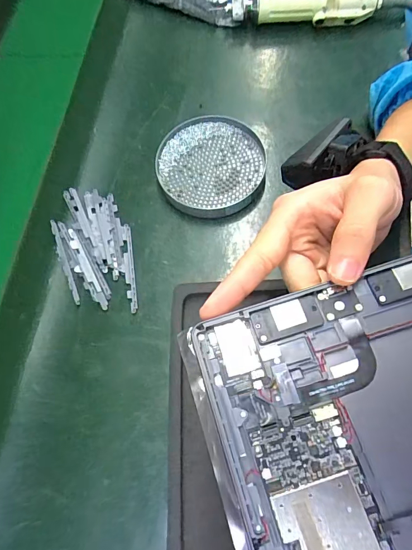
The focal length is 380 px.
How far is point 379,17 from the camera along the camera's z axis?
1.564 ft

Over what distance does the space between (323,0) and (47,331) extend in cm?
49.0

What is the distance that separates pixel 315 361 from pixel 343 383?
0.68 inches

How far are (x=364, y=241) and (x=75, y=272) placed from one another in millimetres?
279

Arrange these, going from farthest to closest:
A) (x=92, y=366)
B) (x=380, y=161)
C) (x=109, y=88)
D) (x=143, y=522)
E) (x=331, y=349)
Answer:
(x=109, y=88), (x=92, y=366), (x=143, y=522), (x=380, y=161), (x=331, y=349)

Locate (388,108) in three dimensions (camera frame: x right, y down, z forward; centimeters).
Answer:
(17.8, -16.2, 37.0)

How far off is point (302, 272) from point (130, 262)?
0.670ft

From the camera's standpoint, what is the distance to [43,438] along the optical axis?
330 millimetres

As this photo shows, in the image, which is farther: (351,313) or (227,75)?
(227,75)

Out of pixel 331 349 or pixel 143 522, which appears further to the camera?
pixel 143 522

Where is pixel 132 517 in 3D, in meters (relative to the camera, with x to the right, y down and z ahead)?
(-0.060, 0.198, 0.305)

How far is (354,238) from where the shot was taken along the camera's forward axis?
0.203m

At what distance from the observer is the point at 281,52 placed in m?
0.468

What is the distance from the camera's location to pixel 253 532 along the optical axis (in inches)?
6.52

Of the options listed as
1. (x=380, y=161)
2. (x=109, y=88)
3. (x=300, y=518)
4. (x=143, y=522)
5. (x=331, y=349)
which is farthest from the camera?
(x=109, y=88)

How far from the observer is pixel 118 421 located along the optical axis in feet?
1.090

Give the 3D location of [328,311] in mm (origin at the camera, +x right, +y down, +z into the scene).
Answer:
(68, 20, 209)

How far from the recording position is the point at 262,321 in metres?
0.209

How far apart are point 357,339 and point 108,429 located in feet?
0.767

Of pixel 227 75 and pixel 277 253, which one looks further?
pixel 227 75

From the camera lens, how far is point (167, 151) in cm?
41.6

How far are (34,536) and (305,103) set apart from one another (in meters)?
0.500

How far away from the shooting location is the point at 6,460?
0.325 m
